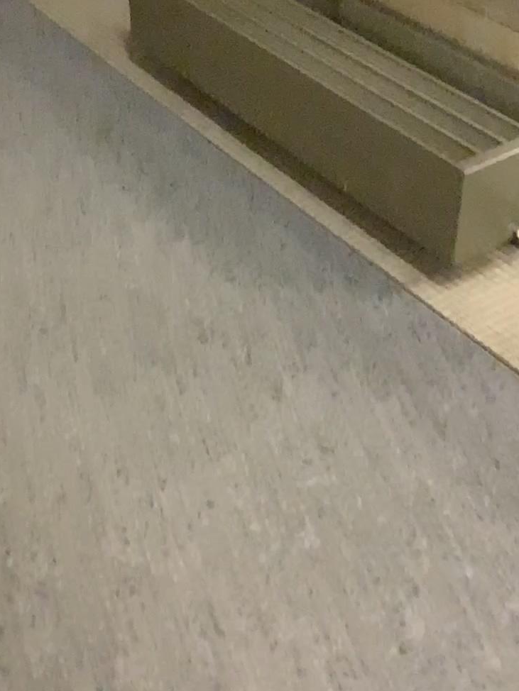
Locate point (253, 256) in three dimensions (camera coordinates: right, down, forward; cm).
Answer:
(-1, -18, 225)

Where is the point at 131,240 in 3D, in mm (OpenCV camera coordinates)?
(-262, -216, 2290)

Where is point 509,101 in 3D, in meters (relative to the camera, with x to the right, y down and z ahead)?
(0.57, -0.56, 2.59)

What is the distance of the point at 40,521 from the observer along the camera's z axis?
1718mm

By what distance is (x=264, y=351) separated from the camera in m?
2.03

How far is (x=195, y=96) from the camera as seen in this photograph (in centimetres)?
270

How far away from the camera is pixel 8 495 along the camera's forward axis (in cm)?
176

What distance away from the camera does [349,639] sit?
5.19 feet

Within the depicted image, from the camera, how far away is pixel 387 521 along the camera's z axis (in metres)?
1.74

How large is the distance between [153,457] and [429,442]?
0.45 meters

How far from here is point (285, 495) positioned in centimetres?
177

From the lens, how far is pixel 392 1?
9.39 ft

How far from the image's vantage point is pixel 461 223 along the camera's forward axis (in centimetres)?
210
